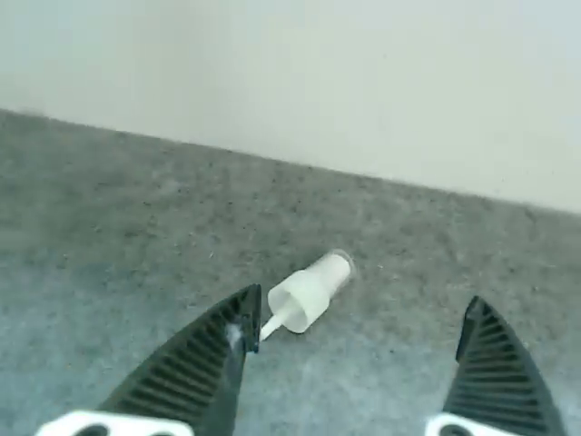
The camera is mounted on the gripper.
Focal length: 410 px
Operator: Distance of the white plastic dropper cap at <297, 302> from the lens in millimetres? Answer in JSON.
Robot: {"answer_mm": 172}
